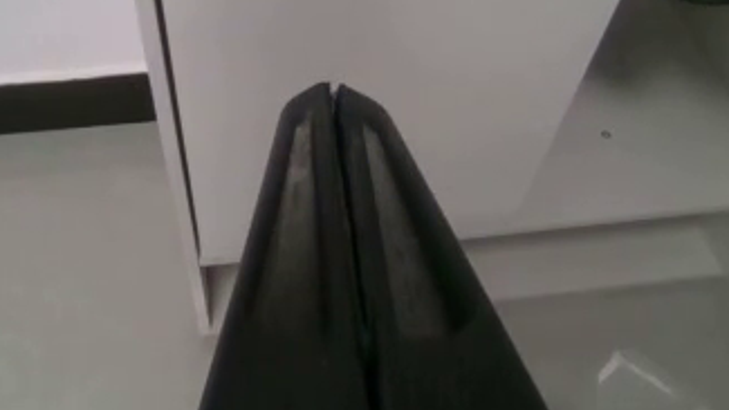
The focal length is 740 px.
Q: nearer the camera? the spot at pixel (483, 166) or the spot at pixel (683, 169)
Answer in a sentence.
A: The nearer to the camera, of the spot at pixel (483, 166) and the spot at pixel (683, 169), is the spot at pixel (483, 166).
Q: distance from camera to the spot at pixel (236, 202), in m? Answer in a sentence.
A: The camera is separated from the spot at pixel (236, 202) by 0.41 meters.
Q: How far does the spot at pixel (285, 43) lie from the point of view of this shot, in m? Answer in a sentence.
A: The spot at pixel (285, 43) has a depth from the camera of 0.32 meters.
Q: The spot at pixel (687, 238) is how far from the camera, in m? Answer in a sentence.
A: In camera coordinates, the spot at pixel (687, 238) has a depth of 0.66 meters.
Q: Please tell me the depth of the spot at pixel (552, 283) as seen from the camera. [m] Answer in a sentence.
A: Relative to the camera, the spot at pixel (552, 283) sits at a depth of 0.63 meters.
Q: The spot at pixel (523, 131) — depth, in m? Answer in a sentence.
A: The spot at pixel (523, 131) lies at roughly 0.42 meters from the camera.
